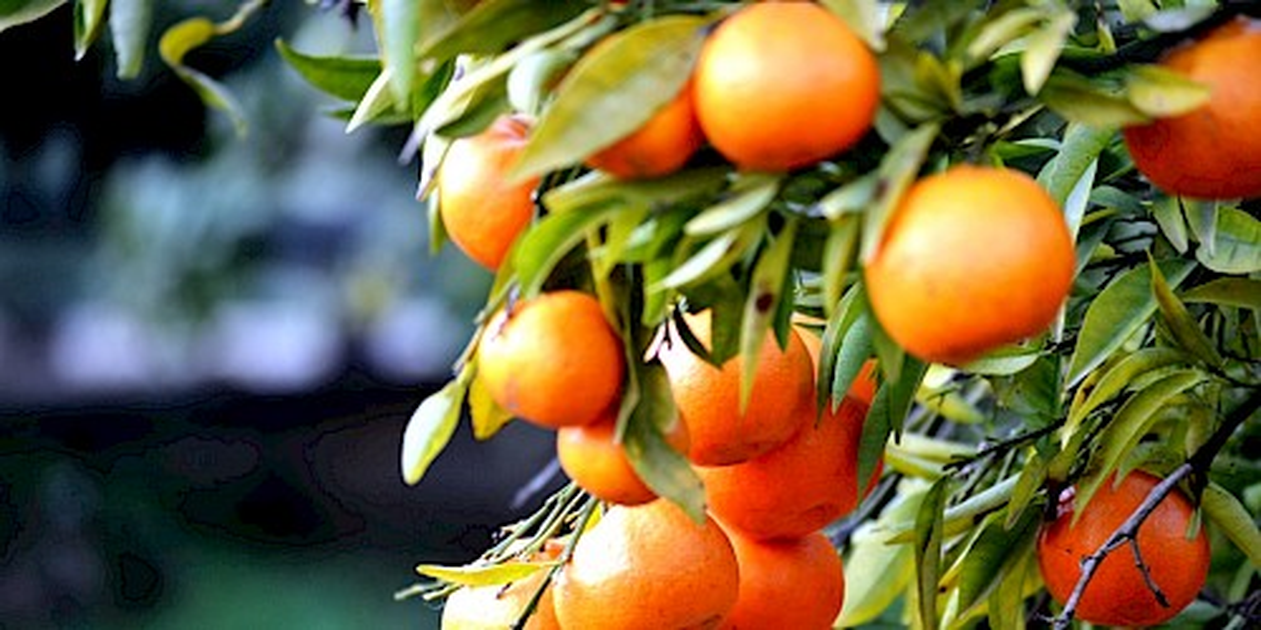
the orange fruit at 969,263 width (cm) ... 6.2
estimated width of the green leaf at 614,91 (cm) ... 2.7
real length of the green leaf at 614,91 (cm) ... 7.3
